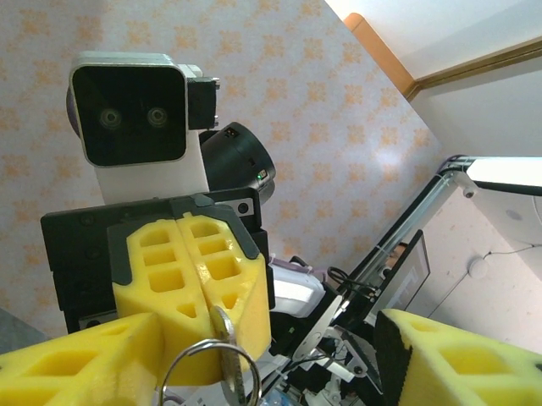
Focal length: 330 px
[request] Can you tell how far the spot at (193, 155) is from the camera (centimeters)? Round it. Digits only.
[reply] 17
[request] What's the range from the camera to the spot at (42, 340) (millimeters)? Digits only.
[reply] 657
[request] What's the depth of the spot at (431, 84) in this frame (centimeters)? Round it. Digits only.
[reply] 224
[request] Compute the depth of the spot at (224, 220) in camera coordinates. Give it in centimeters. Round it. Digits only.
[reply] 14
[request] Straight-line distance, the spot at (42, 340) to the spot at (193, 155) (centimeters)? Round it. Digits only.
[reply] 70
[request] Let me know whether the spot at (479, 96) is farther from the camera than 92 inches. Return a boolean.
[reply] False
